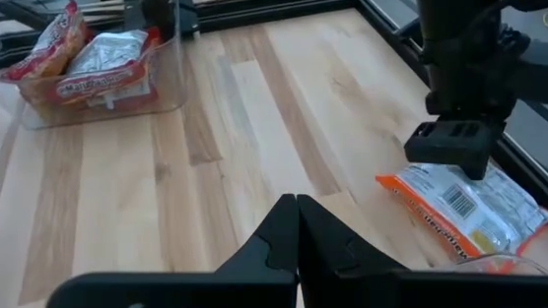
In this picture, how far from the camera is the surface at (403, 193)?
34.2 cm
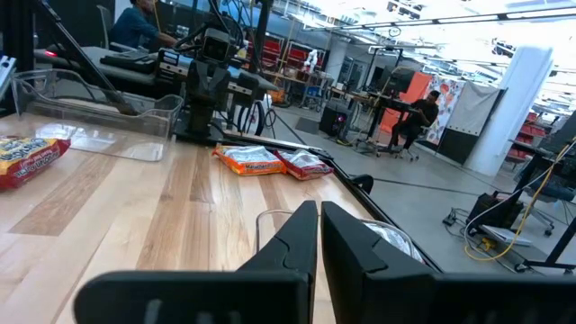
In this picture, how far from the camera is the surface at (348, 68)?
614.2 cm
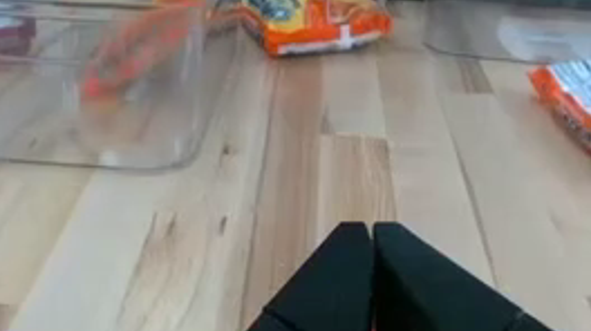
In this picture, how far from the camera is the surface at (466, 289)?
8.1 cm
